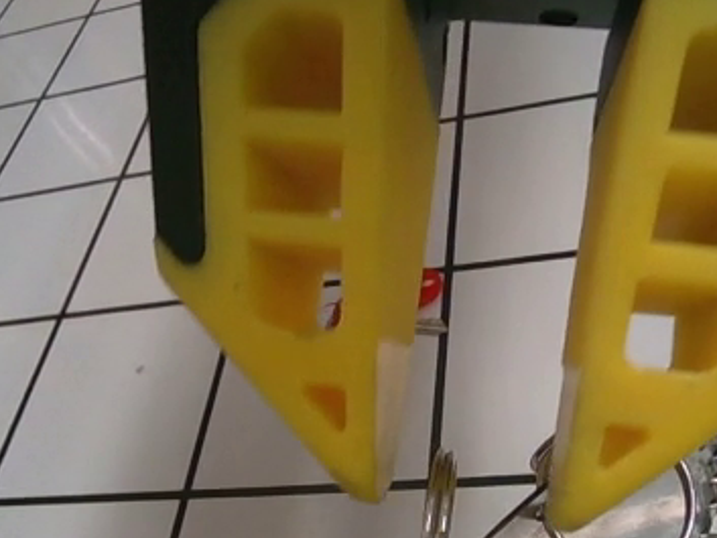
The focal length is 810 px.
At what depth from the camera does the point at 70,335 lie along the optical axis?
0.398m

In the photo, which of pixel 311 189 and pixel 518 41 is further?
pixel 518 41

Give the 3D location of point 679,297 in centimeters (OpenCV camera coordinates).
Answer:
(3.6, 0.3, 8.7)

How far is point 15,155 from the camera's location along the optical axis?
531mm

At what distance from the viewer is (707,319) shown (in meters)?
0.089

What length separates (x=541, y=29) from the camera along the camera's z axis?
432 millimetres

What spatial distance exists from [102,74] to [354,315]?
1.717 ft

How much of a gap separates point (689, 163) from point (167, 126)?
0.054 meters

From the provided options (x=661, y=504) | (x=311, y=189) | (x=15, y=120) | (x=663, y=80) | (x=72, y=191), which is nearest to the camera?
(x=663, y=80)

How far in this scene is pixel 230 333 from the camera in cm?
9.2

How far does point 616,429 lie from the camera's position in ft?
0.287

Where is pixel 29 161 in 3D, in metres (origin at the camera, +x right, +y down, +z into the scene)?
(-0.205, -0.067, 0.520)

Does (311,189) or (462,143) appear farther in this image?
(462,143)

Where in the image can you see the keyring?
(435, 504)

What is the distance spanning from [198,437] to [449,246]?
134 millimetres

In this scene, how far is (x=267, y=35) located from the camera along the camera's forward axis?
0.086 metres

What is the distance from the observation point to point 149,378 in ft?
1.185
